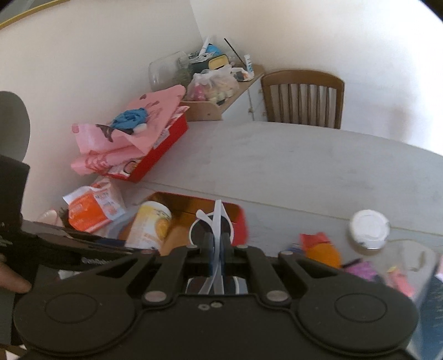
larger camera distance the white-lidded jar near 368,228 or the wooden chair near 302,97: The wooden chair
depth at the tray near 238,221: 29 centimetres
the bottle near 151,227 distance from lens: 24 centimetres
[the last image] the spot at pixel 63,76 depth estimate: 43 centimetres
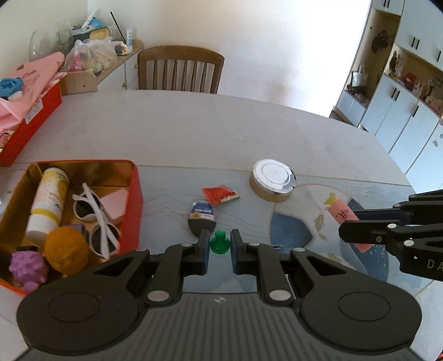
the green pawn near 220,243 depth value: 14 centimetres
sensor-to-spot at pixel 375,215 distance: 14 centimetres
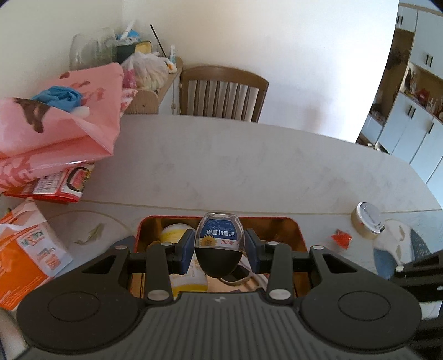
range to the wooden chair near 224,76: 96 centimetres
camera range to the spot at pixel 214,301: 6 centimetres
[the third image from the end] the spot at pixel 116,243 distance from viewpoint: 23 centimetres
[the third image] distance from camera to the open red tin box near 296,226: 23 centimetres
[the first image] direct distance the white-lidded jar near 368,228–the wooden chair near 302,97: 96 centimetres
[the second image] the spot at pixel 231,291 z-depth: 22 centimetres
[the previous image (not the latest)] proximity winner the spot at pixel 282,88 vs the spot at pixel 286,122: The spot at pixel 286,122
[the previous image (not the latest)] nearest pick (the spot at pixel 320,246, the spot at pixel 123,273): The spot at pixel 123,273
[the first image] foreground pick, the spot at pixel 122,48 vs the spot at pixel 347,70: The spot at pixel 122,48
